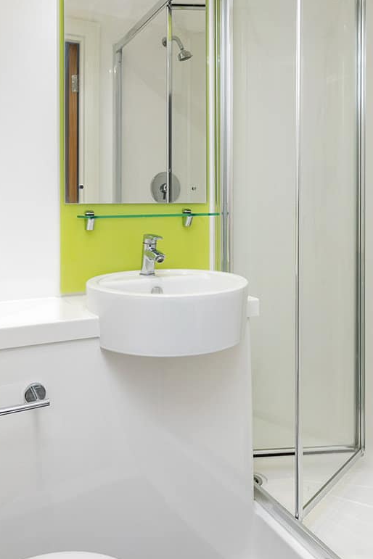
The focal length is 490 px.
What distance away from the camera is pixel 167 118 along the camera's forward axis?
5.46ft

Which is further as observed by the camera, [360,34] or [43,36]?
[360,34]

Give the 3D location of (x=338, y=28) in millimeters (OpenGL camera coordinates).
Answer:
(550, 905, -1659)

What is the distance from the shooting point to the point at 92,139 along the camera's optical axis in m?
1.53

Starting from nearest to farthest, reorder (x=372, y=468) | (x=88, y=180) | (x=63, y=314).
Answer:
(x=63, y=314)
(x=88, y=180)
(x=372, y=468)

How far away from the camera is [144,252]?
5.16 feet

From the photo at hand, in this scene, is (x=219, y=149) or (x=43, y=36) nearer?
(x=43, y=36)

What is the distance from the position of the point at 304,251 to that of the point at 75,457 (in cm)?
89

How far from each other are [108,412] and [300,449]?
0.68 meters

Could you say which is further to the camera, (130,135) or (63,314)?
(130,135)

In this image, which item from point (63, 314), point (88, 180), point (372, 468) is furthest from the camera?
point (372, 468)

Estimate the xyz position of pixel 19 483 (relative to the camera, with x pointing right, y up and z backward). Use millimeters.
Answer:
(-385, -459, -1205)

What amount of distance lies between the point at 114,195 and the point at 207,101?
525mm

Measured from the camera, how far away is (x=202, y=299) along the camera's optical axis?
4.02ft

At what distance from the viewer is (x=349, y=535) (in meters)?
1.56

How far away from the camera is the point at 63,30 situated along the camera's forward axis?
4.73 ft

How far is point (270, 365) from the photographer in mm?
1741

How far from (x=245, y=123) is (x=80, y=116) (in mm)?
611

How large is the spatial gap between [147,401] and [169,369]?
98 mm

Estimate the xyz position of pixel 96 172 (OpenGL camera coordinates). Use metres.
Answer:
(-0.29, 0.35, -1.56)

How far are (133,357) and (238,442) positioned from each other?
45 cm

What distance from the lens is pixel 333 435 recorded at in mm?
1874

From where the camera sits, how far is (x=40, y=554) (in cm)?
127
